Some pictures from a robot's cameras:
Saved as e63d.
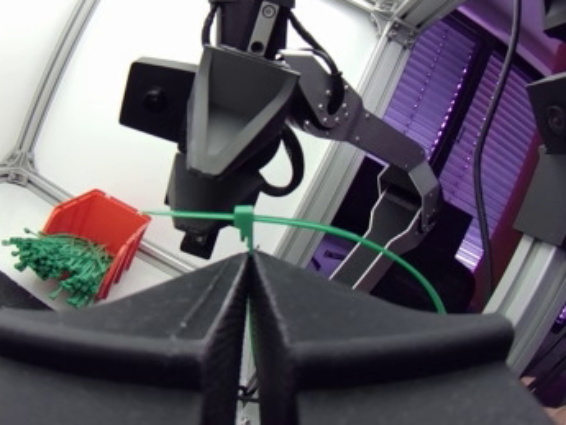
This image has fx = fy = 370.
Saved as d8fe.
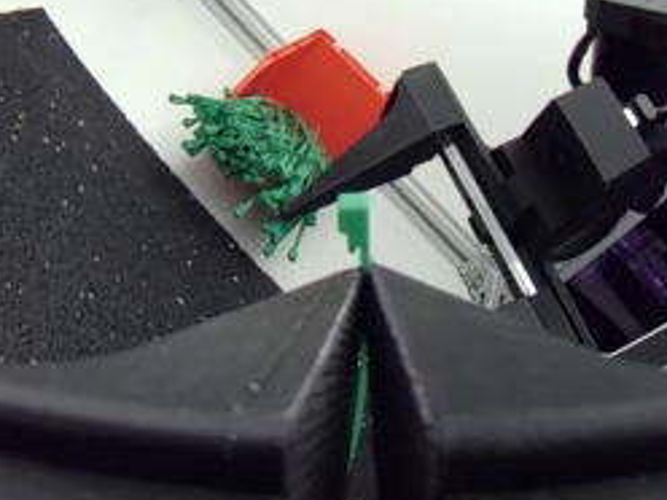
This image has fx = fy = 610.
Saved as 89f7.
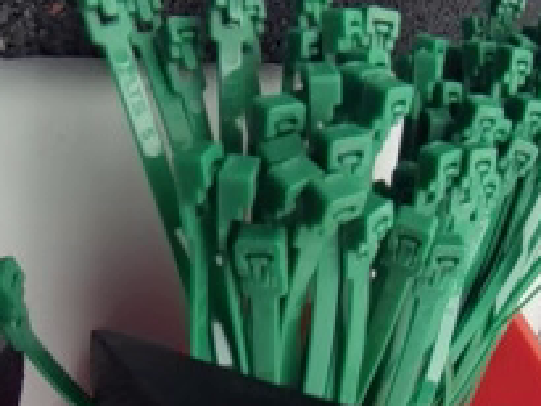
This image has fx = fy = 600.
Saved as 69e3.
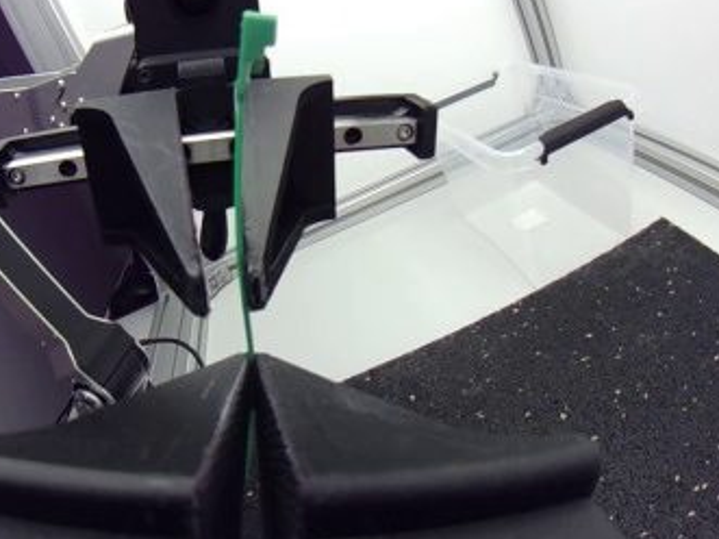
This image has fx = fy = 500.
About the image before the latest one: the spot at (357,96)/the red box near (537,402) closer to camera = the spot at (357,96)
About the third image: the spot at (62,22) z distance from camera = 0.133 meters
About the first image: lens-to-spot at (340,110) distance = 0.299 meters
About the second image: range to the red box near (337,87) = 0.741 meters
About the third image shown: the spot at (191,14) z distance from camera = 0.156 meters
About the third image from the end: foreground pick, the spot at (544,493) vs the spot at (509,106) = the spot at (544,493)
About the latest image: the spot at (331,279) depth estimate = 0.701 meters
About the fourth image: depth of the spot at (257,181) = 0.112 meters
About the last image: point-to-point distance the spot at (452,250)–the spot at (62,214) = 2.134 meters
